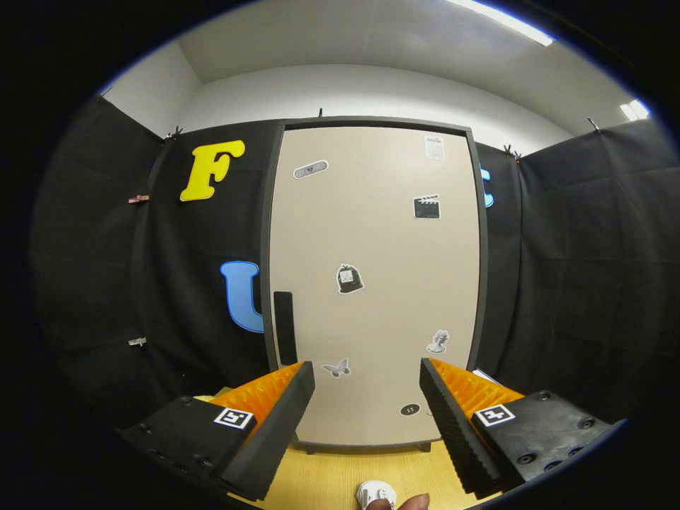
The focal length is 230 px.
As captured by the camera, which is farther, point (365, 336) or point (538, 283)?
point (538, 283)

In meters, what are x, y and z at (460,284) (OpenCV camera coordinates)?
(0.200, 0.055, 0.346)

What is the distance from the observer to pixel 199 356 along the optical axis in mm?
783

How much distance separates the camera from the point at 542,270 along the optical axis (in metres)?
0.755

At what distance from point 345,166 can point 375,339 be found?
33.2cm

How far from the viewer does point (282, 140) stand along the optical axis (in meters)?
0.363

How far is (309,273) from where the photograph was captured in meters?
0.359

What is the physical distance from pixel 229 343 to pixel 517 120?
2328mm

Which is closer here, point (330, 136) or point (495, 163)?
point (330, 136)

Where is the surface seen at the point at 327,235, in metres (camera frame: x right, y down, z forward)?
(-0.020, -0.035, 0.359)

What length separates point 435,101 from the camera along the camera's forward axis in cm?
101.2

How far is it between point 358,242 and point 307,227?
0.275 feet

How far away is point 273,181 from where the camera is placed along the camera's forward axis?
36.2 centimetres

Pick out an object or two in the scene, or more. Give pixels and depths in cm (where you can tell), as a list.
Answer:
- tall beige shoe cabinet door [376,283]: 35.4 cm
- yellow wooden table [333,474]
- ceiling light [504,19]

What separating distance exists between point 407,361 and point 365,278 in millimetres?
186

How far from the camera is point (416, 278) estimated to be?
35.0 cm

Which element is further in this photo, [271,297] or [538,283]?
[538,283]

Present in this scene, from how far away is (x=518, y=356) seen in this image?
79.0 centimetres
